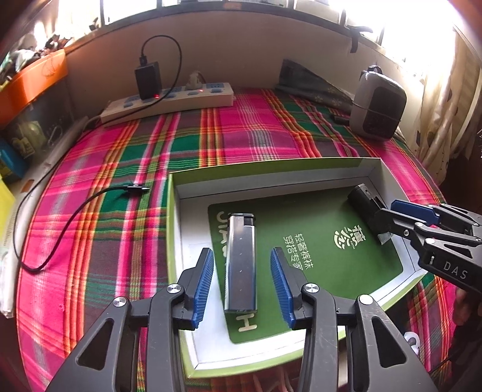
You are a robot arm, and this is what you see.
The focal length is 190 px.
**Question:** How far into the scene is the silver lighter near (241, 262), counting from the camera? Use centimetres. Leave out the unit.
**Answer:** 12.9

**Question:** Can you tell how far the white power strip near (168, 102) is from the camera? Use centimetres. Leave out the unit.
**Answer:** 26.6

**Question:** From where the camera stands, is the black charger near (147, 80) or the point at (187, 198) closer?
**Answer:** point at (187, 198)

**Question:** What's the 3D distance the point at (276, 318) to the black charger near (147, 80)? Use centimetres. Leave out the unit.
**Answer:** 37.4

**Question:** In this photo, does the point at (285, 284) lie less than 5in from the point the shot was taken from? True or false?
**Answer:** True

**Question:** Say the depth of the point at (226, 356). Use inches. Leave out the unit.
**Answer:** 3.7

